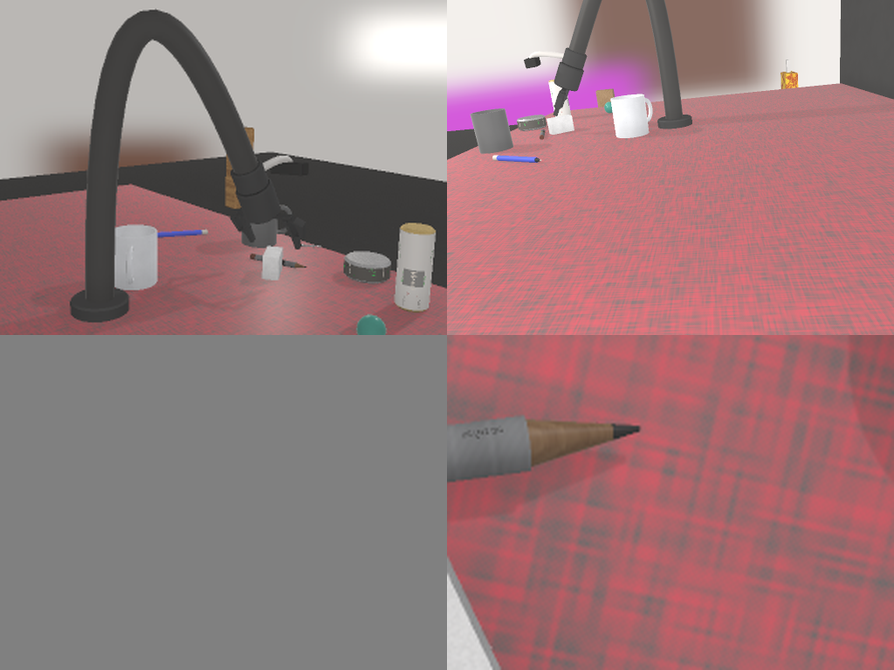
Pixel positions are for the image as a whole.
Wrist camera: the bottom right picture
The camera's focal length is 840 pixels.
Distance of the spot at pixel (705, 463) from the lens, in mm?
Approximately 190 millimetres
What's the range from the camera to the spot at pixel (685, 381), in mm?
Approximately 189 millimetres
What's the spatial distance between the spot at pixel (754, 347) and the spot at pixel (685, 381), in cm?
Approximately 1.7 centimetres
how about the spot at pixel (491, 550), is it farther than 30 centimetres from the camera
No
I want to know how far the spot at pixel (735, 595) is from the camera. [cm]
Approximately 19.2 centimetres
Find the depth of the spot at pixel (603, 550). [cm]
Approximately 18.4 centimetres
